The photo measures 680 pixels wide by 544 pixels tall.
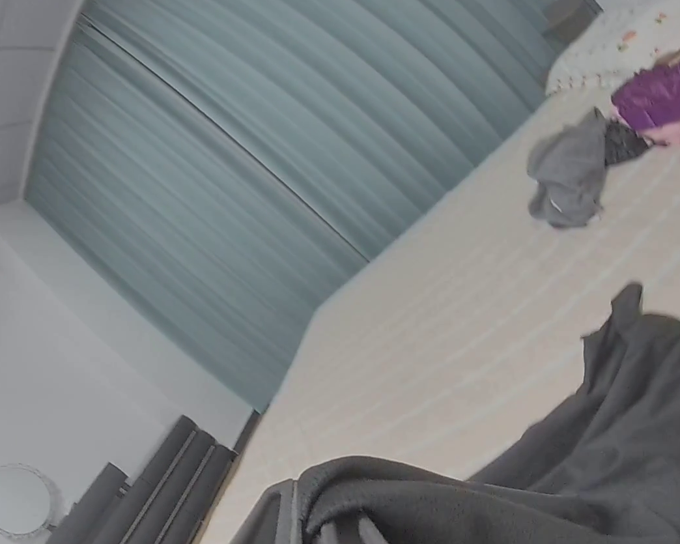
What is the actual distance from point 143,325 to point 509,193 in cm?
262.2

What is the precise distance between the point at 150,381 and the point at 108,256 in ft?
3.447

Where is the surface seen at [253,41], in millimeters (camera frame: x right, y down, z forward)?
(-422, -1228, 1575)

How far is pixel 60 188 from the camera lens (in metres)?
2.119

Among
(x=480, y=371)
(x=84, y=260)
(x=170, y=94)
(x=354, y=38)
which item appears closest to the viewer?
(x=480, y=371)

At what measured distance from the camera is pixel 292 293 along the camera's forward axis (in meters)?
2.152

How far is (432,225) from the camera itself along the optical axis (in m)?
1.311

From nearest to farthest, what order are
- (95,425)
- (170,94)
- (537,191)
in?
1. (537,191)
2. (170,94)
3. (95,425)

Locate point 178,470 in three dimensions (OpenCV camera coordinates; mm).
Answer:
(-1088, 1347, 1892)

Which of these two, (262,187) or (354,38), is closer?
(354,38)

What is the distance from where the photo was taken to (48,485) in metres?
1.441

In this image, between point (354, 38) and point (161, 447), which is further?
point (161, 447)

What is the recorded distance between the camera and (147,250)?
220.9cm

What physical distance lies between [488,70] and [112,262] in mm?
2799

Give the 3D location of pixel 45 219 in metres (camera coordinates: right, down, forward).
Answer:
(-2.511, -0.526, 2.271)

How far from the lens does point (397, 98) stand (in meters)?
1.611

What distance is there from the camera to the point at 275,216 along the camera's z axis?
77.24 inches

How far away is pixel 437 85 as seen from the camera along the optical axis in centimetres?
155.5

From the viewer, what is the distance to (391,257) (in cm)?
143.3

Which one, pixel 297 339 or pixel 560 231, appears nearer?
pixel 560 231

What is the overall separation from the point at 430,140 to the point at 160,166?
160.6 centimetres

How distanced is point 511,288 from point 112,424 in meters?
2.716

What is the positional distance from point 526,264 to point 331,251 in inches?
56.95
